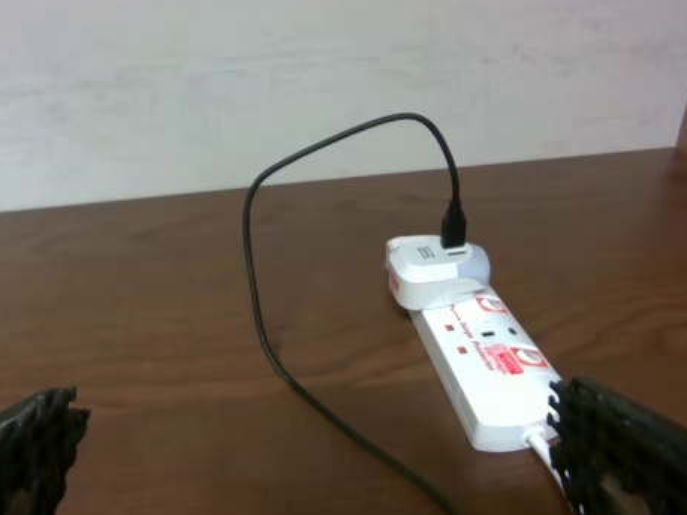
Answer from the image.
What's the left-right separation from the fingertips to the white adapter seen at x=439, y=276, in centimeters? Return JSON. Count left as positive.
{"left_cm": -9.2}
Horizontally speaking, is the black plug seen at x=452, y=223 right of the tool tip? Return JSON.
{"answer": true}
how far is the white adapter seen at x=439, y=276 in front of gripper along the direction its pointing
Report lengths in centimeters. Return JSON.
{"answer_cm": 22.8}
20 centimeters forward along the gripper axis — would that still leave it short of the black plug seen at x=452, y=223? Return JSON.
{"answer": true}
